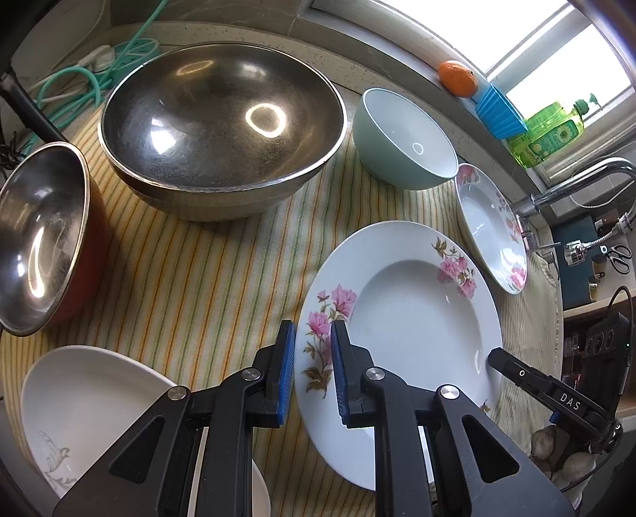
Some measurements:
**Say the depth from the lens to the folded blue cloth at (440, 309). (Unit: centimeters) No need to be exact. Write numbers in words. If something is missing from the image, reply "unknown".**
unknown

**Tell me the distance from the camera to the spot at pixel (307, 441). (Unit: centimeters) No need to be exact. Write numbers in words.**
thirteen centimetres

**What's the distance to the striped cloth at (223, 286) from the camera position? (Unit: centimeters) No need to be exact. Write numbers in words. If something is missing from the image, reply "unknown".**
fourteen centimetres

